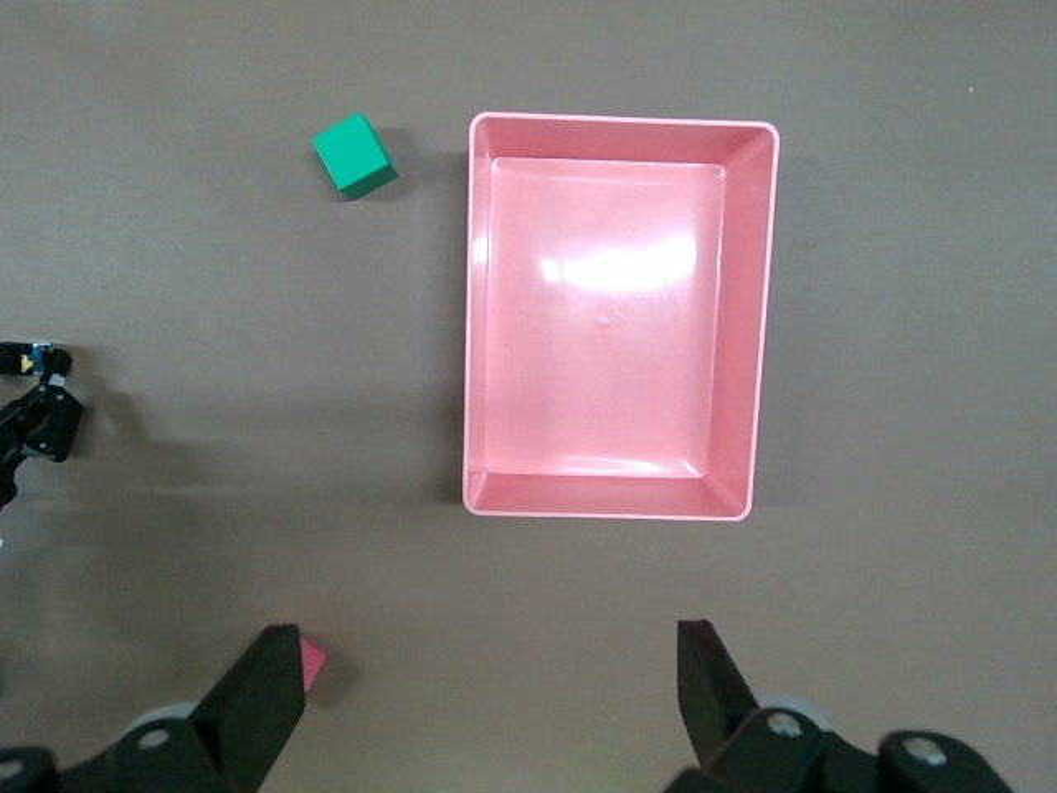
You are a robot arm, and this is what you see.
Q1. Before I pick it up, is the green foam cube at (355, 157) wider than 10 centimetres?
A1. no

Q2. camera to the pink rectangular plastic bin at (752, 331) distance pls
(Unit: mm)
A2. roughly 544 millimetres

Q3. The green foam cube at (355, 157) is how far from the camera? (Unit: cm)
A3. roughly 53.7 centimetres

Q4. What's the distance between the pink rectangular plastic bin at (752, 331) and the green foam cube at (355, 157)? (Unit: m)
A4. roughly 0.367 metres

